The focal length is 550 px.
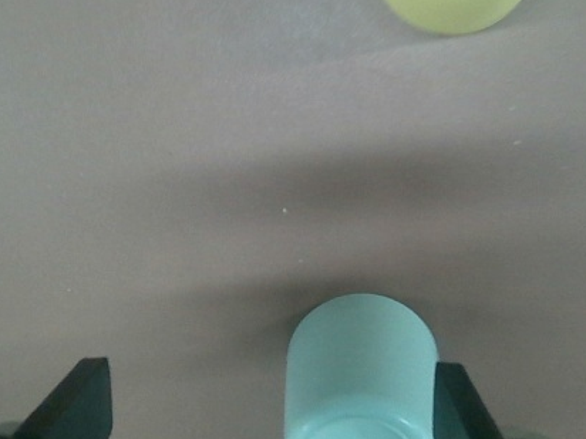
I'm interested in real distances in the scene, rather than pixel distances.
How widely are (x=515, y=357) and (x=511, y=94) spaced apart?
0.129 meters

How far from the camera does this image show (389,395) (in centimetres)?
20.7

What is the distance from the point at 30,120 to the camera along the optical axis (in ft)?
0.913

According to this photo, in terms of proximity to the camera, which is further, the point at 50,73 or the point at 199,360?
the point at 199,360

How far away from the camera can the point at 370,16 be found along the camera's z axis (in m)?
0.247

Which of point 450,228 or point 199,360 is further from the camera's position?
point 199,360

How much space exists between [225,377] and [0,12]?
217 mm

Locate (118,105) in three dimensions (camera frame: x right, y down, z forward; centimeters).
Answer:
(-8.6, -5.6, 27.1)

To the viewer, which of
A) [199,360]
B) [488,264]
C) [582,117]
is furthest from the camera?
[199,360]

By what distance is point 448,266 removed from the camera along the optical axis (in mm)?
268

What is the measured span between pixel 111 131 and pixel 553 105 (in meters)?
0.212

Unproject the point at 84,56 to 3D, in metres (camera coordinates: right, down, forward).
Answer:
(-0.102, -0.080, 0.268)

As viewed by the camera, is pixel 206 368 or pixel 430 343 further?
pixel 206 368

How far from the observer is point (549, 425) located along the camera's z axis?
280 millimetres

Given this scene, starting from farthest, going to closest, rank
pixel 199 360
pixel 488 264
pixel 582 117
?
pixel 199 360 > pixel 488 264 > pixel 582 117

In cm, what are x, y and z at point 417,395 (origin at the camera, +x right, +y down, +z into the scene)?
(4.8, 6.8, 21.5)

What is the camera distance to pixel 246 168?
270 mm

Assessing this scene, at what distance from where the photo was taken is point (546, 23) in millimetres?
237

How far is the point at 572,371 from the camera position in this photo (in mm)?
272

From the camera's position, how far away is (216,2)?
0.254 meters

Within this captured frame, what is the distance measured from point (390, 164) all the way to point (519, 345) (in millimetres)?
111

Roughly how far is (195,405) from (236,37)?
0.631ft

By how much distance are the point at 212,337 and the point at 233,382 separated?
2.7cm
